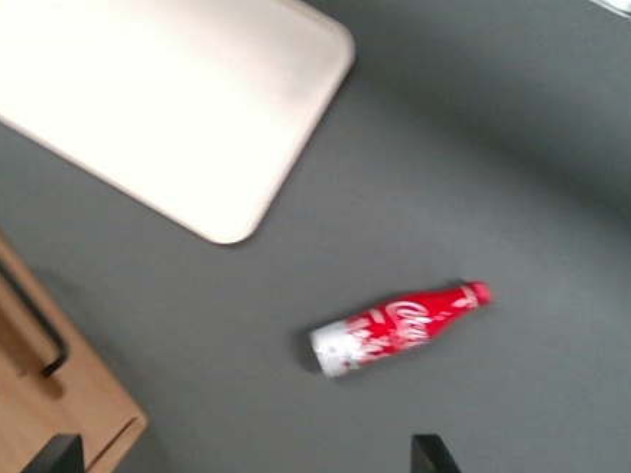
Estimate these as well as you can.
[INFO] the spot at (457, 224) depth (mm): 631
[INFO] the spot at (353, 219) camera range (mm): 623
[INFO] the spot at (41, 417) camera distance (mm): 421
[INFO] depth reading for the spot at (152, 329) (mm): 606
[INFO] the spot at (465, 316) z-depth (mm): 630
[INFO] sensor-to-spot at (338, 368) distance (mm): 571
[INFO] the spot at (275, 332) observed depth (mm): 616
